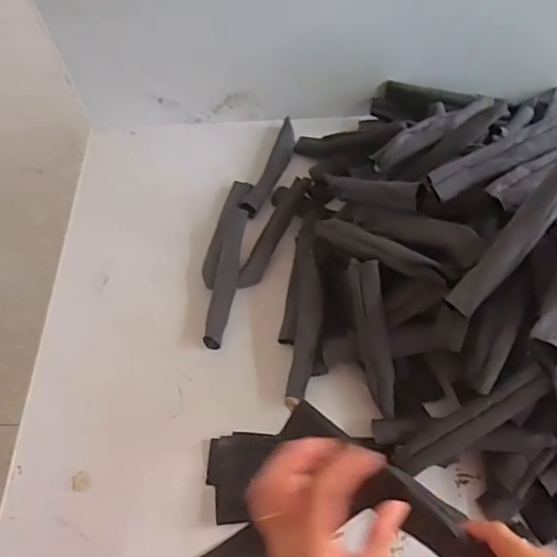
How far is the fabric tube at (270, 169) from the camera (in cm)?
81.2
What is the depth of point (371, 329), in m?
0.602
